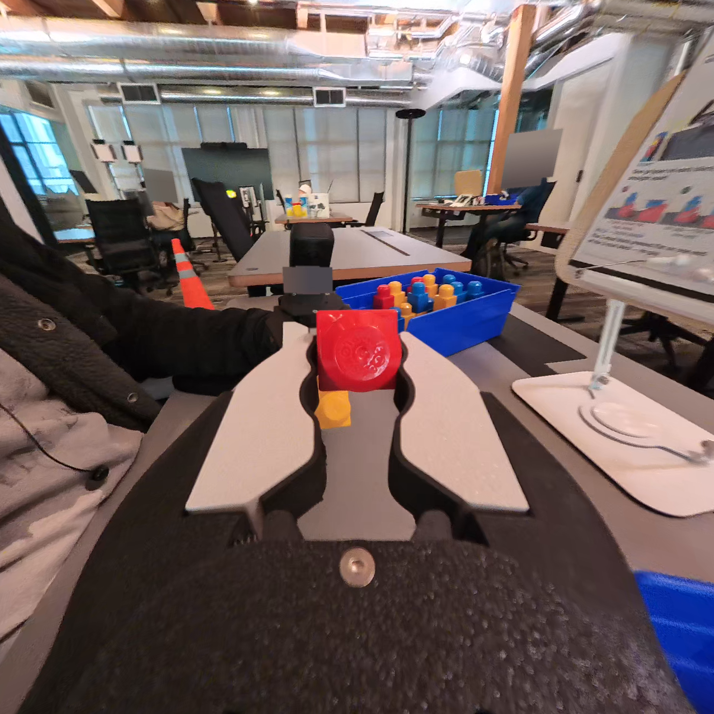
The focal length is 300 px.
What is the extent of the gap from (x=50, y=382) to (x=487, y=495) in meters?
0.415

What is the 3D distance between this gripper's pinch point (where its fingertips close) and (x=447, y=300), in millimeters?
480

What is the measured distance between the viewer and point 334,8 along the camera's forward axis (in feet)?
11.111

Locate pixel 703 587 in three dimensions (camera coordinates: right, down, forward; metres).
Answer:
(0.156, 0.104, 0.135)

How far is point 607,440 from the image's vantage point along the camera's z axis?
345 millimetres

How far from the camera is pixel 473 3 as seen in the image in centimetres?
301.1

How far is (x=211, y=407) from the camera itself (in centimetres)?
8.7

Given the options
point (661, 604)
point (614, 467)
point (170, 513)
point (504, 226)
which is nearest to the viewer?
point (170, 513)

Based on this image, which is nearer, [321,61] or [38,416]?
[38,416]

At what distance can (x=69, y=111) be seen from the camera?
4782mm

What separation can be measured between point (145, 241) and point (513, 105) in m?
4.658

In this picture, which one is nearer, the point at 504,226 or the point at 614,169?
the point at 614,169

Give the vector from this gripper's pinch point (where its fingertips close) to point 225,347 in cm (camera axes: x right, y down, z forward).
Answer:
(-19.2, -0.5, 29.3)

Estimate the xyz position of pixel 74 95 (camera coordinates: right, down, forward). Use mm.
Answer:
(-4477, -4142, 4742)

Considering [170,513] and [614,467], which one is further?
[614,467]

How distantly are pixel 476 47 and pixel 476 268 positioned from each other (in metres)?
3.276

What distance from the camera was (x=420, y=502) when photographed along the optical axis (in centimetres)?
7.1

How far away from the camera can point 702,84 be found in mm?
301

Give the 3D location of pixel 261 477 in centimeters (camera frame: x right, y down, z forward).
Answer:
(-2.2, 2.7, 6.8)

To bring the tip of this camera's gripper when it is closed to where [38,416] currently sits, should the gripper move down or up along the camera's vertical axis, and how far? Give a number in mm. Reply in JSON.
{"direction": "down", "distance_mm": 63}

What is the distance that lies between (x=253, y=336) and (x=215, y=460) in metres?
0.381

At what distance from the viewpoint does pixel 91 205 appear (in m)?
2.632

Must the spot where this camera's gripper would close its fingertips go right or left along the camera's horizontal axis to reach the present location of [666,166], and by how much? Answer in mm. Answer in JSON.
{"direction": "right", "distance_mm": 326}

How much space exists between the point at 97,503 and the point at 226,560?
33.3cm

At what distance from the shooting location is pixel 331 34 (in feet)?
13.228

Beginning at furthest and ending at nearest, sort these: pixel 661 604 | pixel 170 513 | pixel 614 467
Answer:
pixel 614 467 > pixel 661 604 > pixel 170 513

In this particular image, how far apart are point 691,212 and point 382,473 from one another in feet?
1.296
